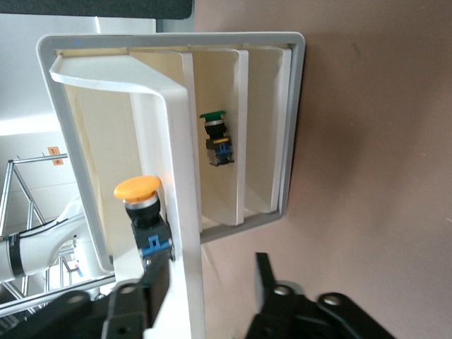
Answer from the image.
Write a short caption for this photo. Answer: A robot gripper reaches toward a white compartmented bin holding push-button switches with orange and green tops.
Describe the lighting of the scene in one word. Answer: Bright
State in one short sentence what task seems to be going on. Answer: The gripper seems to be picking or sorting push-button switches in a divided bin.
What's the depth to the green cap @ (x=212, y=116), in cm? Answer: 38.7
